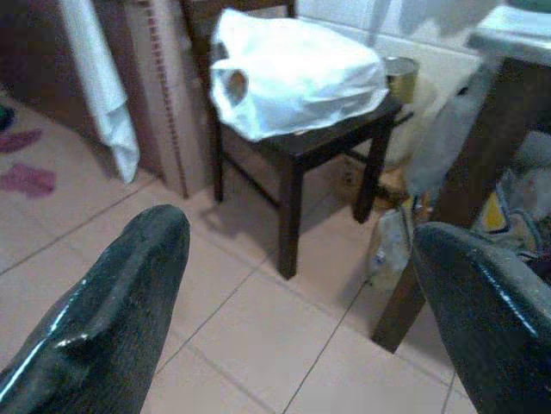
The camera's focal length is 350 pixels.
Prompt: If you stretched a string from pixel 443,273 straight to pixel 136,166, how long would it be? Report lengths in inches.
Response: About 50.8 in

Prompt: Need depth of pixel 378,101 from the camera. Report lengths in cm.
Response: About 83.9 cm

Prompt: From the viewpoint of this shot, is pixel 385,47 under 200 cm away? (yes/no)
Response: Yes

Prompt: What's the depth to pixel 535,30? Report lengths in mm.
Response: About 351 mm

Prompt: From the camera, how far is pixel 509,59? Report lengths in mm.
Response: About 395 mm

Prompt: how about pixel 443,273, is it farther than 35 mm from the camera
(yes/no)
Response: Yes

